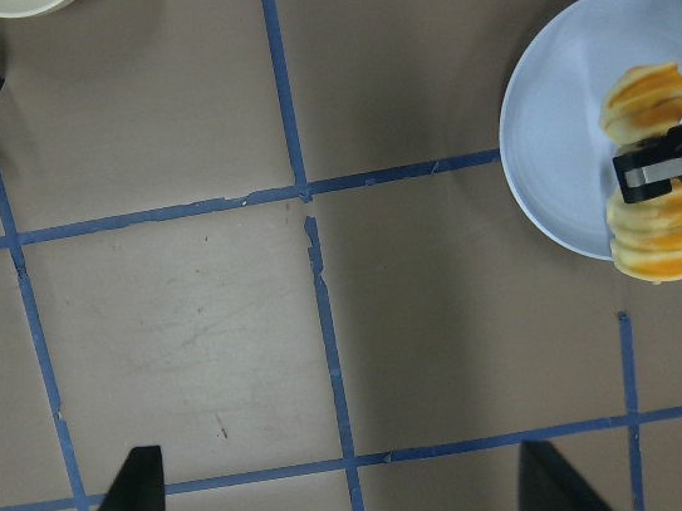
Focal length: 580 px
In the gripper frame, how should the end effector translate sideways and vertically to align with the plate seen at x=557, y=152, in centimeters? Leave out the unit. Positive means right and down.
(19.1, -9.8)
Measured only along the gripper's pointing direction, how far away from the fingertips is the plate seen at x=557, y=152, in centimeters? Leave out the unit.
30.5
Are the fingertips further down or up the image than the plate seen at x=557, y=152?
down
